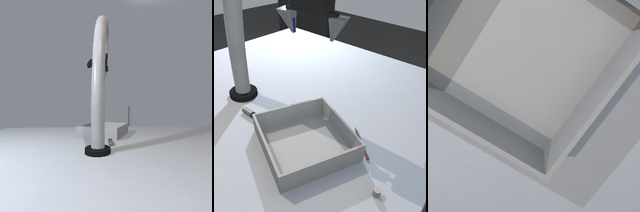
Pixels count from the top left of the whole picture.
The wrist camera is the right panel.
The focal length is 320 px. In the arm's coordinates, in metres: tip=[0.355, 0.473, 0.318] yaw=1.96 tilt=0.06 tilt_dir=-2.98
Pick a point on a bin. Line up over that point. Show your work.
Bin: at (515, 40)
Spot straight below the gripper: (524, 33)
Error right in the picture ≈ -0.012 m
Error up in the picture ≈ -0.007 m
Picture right, in the arm's axes = (cos(yaw), sin(yaw)) = (cos(1.96), sin(1.96)) = (-0.379, 0.925)
Picture up, in the arm's axes = (-sin(yaw), cos(yaw)) = (-0.925, -0.379)
Move = error right × picture right + error up × picture up = -0.012 × (-0.379, 0.925) + (-0.007) × (-0.925, -0.379) = (0.011, -0.008) m
Goal = tip + move = (0.355, 0.473) + (0.011, -0.008) = (0.366, 0.465) m
Length of the move = √(0.011² + (-0.008)²) = 0.014 m
Lined up to begin with (within 0.02 m)? 0.014 < 0.02, so yes
